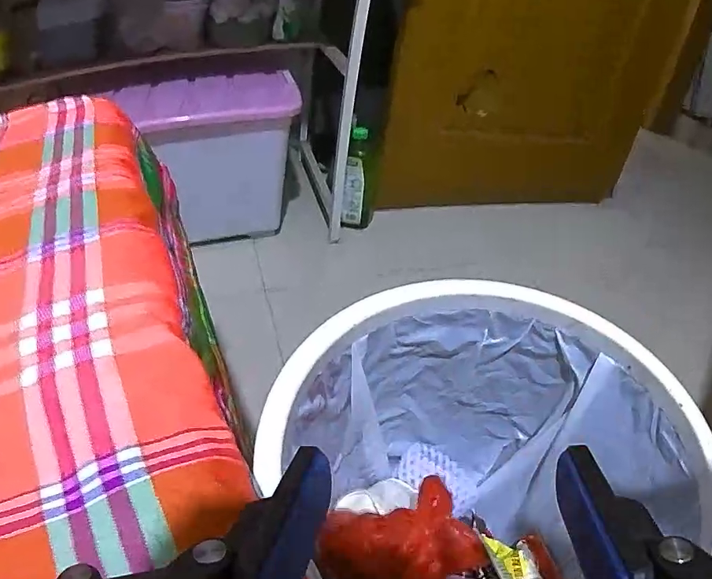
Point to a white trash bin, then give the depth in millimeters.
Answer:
[707, 463], 197 millimeters

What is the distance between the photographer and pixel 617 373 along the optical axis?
0.870ft

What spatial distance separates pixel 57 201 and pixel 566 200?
141.5 centimetres

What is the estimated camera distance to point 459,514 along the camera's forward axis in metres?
0.349

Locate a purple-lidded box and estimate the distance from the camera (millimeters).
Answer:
(215, 148), 897 millimeters

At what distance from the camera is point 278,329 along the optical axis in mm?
896

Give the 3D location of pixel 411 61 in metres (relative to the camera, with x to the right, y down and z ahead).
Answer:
(0.102, -0.495, 0.963)

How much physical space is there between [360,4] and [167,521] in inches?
33.49

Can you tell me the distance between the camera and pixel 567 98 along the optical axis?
112.6 cm

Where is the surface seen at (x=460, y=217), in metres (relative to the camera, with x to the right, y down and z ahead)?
(0.269, -0.190, 1.235)

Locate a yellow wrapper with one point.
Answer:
(511, 566)

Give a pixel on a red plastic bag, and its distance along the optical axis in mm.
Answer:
(396, 542), 228 mm

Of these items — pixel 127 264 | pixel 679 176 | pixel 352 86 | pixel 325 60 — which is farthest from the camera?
pixel 679 176

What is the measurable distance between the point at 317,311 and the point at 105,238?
71.8 centimetres

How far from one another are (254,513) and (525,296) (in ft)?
0.782

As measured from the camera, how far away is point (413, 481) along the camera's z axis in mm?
360

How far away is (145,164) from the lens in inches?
14.35

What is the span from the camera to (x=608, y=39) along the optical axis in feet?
3.344

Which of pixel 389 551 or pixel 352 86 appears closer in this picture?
pixel 389 551

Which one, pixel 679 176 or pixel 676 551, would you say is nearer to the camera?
pixel 676 551

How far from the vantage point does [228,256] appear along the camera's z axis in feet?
3.407
